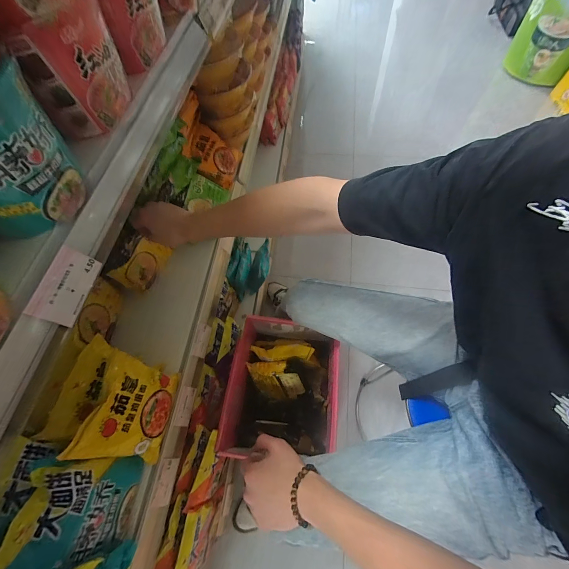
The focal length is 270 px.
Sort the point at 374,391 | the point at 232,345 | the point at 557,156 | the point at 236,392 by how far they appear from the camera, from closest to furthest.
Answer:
the point at 557,156 → the point at 236,392 → the point at 232,345 → the point at 374,391

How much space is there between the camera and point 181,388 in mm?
531

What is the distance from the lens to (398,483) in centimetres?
39.2

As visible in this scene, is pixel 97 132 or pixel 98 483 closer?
pixel 97 132

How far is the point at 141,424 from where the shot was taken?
427mm

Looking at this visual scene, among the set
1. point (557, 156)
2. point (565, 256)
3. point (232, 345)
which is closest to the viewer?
point (557, 156)

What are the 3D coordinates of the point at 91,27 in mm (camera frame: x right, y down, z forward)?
(-185, -246, 262)

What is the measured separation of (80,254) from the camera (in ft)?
0.88

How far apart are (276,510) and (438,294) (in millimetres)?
1055

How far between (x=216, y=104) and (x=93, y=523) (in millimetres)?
864

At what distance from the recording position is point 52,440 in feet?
1.24

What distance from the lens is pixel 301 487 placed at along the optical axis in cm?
37.2

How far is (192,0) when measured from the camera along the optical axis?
46.2 centimetres

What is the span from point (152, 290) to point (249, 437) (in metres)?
0.43

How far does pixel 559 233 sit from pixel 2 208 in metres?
0.44

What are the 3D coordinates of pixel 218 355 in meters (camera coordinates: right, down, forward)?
(-0.183, 0.199, 0.764)

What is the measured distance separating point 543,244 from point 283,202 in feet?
0.86

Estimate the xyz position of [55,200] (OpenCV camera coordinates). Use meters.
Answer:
(-0.209, -0.076, 0.250)

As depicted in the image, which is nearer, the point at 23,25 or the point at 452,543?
the point at 23,25

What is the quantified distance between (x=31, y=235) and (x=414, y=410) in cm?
65.3

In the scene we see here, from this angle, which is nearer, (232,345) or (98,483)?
(98,483)

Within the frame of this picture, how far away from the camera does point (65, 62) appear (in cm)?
26.1

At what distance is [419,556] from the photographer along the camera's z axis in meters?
0.26
